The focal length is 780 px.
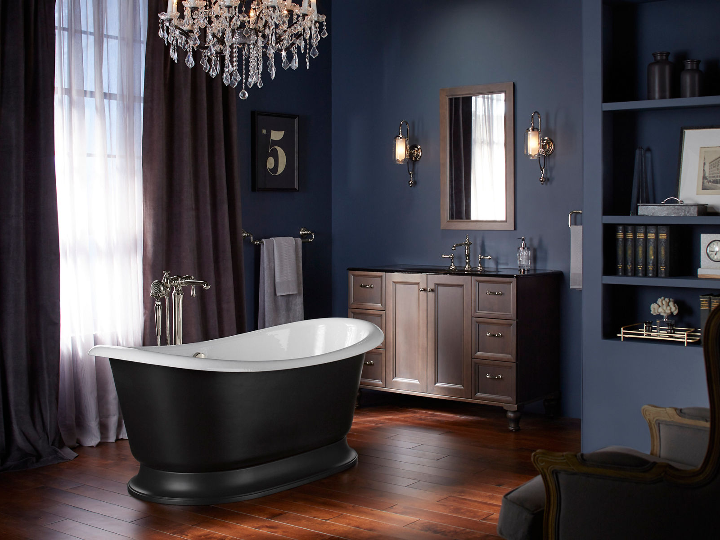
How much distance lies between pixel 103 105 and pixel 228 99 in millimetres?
810

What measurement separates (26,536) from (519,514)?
1933 mm

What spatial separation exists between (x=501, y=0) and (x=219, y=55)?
2389mm

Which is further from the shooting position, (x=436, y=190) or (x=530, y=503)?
(x=436, y=190)

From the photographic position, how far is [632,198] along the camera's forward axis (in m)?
3.87

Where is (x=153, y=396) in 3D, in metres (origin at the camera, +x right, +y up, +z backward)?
(-0.85, -0.52, -3.25)

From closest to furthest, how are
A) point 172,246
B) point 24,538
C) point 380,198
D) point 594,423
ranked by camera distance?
point 24,538 → point 594,423 → point 172,246 → point 380,198

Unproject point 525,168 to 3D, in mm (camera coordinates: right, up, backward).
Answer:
(1030, 632, -4855)

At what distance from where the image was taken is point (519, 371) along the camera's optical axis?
440 centimetres

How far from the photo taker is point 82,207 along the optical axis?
417 cm

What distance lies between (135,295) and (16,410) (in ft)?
2.96

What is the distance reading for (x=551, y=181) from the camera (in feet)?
15.6

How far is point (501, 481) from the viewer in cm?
355

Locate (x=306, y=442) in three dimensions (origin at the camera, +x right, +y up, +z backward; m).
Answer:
(-0.24, -0.78, -3.57)

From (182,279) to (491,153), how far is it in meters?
2.10

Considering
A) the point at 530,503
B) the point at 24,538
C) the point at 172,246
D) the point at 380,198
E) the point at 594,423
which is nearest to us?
the point at 530,503

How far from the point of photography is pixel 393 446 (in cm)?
417

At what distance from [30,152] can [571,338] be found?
3.19m

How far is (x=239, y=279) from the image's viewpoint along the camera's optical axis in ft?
16.1

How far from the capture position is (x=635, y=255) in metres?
3.74

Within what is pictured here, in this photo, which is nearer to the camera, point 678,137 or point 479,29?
point 678,137

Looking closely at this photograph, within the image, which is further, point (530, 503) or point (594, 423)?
point (594, 423)

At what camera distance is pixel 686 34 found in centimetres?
380
